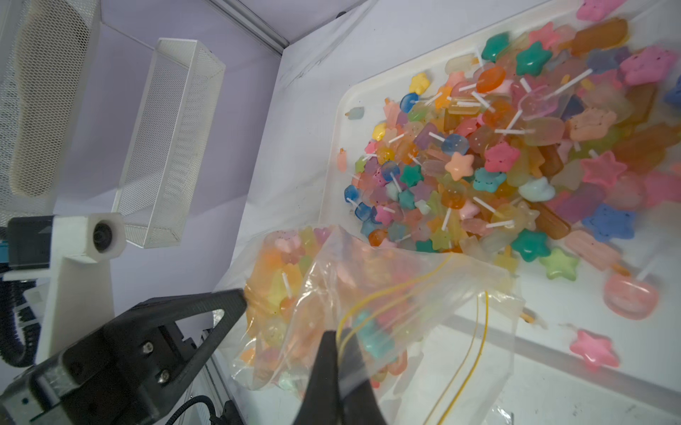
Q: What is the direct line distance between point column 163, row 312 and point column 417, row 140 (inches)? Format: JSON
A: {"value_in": 10.0}
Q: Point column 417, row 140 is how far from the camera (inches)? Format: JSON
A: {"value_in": 9.7}
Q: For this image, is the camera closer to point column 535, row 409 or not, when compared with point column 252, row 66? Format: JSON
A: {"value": true}
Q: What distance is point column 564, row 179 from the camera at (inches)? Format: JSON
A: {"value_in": 6.7}
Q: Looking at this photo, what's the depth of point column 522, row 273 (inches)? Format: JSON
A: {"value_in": 7.4}
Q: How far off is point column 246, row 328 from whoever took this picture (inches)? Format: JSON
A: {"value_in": 7.0}
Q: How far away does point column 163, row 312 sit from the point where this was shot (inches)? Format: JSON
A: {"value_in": 6.3}
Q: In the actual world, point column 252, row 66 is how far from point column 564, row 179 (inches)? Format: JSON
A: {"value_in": 24.7}
